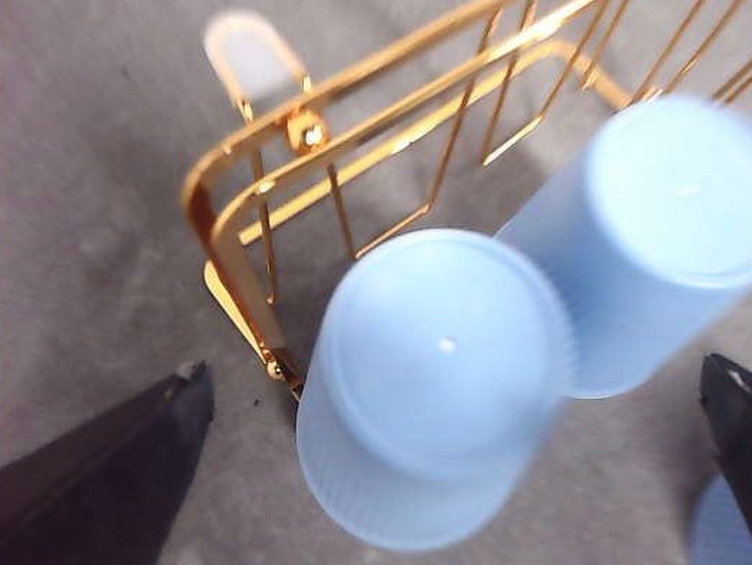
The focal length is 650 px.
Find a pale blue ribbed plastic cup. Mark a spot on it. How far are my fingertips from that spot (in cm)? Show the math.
Where the fingertips would meet: at (464, 377), depth: about 12.3 cm
Pale blue ribbed plastic cup: at (440, 372), depth: about 14.4 cm
Ahead = object depth - fingertip depth = 14.4 - 12.3 = 2.1 cm
Right of the fingertips: about -0.5 cm
Down from the fingertips: about 0.4 cm
Total distance = sqrt(ahead^2 + right^2 + down^2) = sqrt(2.1^2 + (-0.5)^2 + 0.4^2) = 2.2 cm
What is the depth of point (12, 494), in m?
0.080
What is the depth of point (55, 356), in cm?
27.1
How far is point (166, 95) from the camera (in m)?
0.327
